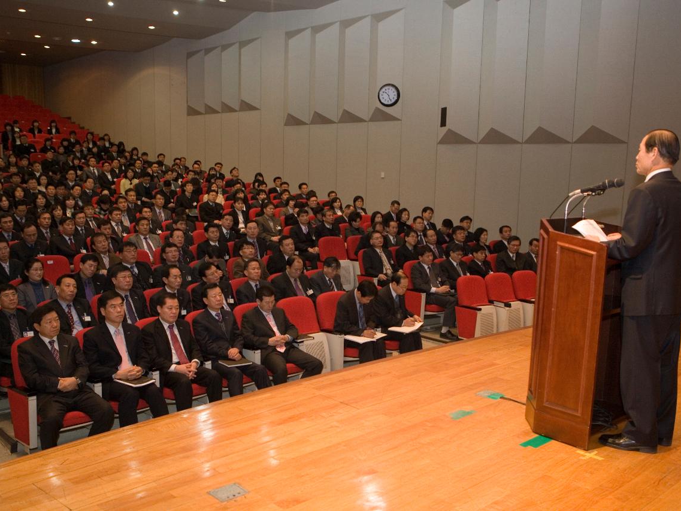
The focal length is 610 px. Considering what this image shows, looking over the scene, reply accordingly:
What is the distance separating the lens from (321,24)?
36.5 feet

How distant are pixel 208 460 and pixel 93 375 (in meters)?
1.65

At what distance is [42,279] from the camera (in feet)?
16.1

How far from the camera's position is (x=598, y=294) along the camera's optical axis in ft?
6.96

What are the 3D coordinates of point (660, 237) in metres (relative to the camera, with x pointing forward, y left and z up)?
(2.12, -1.10, 0.06)

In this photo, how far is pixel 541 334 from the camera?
233 cm

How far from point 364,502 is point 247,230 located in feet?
17.2

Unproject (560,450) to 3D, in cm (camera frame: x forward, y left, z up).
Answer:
(233, -84, -74)

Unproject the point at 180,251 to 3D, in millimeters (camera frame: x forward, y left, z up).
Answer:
(6452, 1691, 44)

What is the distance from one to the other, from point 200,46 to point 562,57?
8695 millimetres

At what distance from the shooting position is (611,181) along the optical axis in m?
2.28

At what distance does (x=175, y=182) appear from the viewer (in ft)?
36.9

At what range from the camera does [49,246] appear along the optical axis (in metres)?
6.49

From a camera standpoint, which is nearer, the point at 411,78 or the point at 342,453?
the point at 342,453

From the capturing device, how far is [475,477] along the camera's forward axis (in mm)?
2173

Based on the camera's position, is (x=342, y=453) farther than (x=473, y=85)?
No

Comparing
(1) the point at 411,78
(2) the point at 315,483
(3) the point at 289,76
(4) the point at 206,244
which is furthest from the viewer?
(3) the point at 289,76

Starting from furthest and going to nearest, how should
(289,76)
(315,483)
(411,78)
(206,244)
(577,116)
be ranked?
(289,76) → (411,78) → (577,116) → (206,244) → (315,483)

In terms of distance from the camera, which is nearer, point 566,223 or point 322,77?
point 566,223

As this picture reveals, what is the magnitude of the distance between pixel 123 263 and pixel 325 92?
645 centimetres

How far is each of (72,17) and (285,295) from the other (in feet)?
30.2

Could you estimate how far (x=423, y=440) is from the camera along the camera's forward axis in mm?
2466

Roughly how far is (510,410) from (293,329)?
207 cm
